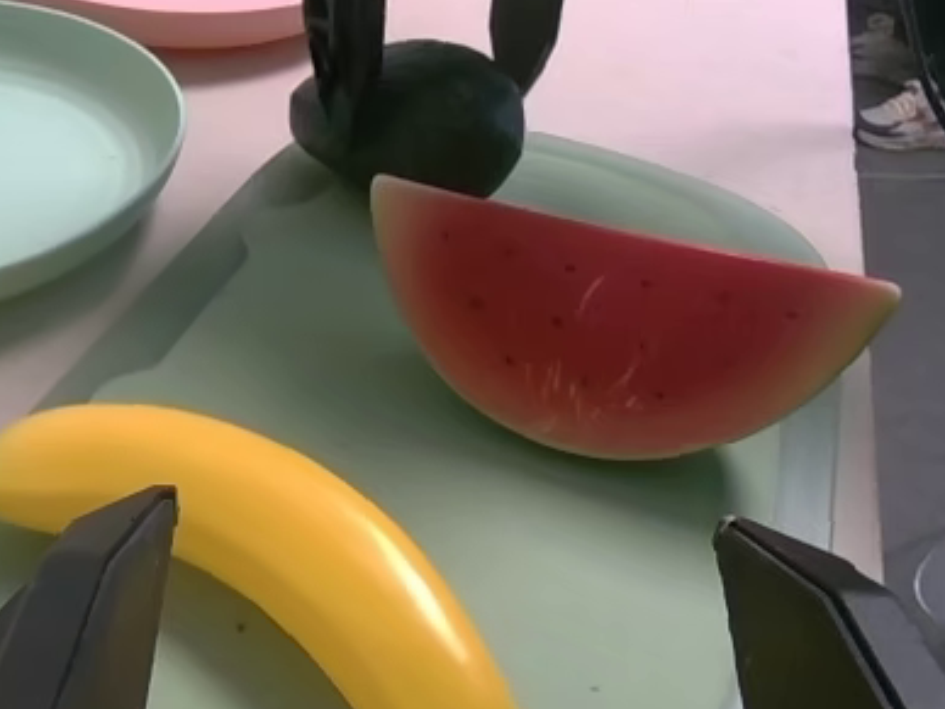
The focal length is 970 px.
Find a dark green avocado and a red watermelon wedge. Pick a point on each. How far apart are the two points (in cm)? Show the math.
Dark green avocado: at (442, 123), depth ~ 32.2 cm
Red watermelon wedge: at (607, 342), depth ~ 24.1 cm
Offset in the image plane ~ 9.3 cm
Depth offset = 32.2 - 24.1 = 8.1 cm
Distance = sqrt(offset in the image plane**2 + depth offset**2) = sqrt(9.3**2 + 8.1**2) = 12.3 cm
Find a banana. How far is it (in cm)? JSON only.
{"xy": [274, 525], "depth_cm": 21.0}
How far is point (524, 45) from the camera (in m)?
0.35
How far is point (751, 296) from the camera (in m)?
0.23
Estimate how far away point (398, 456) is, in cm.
26.6
